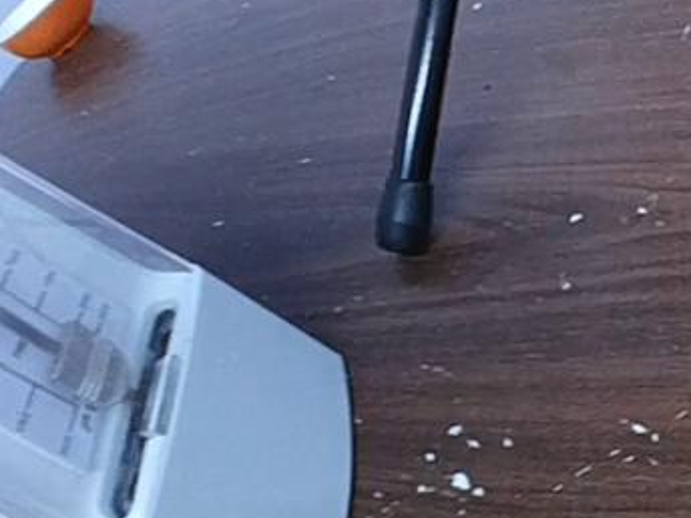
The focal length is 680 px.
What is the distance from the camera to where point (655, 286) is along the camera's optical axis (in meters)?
0.179

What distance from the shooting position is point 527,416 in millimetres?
176

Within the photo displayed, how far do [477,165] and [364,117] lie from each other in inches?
2.81

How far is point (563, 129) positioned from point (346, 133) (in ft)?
0.324

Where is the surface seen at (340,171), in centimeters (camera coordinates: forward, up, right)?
(28.1, 3.6, -0.2)

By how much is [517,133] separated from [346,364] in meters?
0.105

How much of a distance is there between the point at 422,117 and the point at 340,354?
81 mm

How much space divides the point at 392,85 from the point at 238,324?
0.515ft

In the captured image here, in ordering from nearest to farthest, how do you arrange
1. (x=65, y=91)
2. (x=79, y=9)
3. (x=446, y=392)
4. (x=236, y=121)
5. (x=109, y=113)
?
(x=446, y=392), (x=236, y=121), (x=109, y=113), (x=65, y=91), (x=79, y=9)

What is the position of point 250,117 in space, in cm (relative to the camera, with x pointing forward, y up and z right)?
(34.6, 7.3, -5.0)

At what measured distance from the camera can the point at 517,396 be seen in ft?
0.594

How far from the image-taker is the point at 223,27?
444mm

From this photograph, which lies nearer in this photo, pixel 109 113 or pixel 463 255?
pixel 463 255

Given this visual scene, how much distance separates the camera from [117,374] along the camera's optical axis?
6.54 inches

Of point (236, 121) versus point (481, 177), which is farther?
point (236, 121)

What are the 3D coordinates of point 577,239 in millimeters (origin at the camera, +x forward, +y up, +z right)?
(202, 6, 71)

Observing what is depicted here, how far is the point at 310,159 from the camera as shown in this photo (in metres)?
0.296

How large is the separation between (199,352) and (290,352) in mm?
36

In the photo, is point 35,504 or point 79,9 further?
point 79,9

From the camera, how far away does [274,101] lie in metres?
0.345

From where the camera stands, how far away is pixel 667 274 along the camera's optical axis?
0.180 metres

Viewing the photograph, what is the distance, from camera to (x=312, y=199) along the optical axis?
0.278 m

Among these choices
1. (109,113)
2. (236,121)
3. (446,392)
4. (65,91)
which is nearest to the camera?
(446,392)
